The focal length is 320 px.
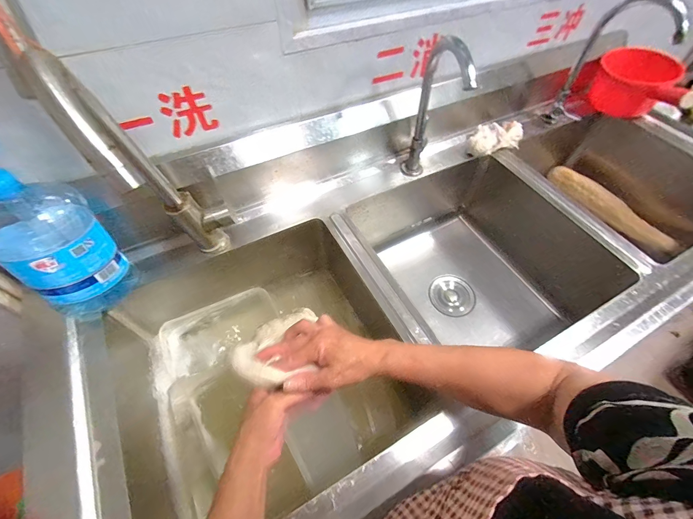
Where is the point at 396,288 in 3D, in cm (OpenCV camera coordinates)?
(8.5, 4.9, 54.0)

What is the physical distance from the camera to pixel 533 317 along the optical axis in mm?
720

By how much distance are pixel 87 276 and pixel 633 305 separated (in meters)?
0.841

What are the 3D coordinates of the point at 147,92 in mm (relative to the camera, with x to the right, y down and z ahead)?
(-278, -235, 462)

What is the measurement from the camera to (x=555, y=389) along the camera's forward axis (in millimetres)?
316

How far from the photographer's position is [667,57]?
0.928 m

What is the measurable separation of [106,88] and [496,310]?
0.803 m

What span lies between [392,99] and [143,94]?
1.498ft

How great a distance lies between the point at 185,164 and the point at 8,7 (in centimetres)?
25.8

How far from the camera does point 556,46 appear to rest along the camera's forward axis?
0.837 meters

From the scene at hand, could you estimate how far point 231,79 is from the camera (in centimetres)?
50.6

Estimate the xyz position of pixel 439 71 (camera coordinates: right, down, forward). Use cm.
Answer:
(20.6, -41.1, 70.1)

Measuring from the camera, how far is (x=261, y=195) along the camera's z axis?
631 millimetres

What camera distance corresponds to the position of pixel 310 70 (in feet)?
1.818

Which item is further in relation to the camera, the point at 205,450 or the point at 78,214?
the point at 205,450

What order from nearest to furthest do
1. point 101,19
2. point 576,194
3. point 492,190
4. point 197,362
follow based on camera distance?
point 101,19 → point 197,362 → point 492,190 → point 576,194

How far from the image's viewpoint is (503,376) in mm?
346

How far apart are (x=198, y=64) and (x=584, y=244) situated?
0.753 metres

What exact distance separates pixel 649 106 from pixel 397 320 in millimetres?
1002

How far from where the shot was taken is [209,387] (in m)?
0.591

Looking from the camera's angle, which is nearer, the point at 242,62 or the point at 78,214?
the point at 78,214

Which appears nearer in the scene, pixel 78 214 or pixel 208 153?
pixel 78 214

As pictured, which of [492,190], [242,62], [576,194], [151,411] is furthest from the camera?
[576,194]
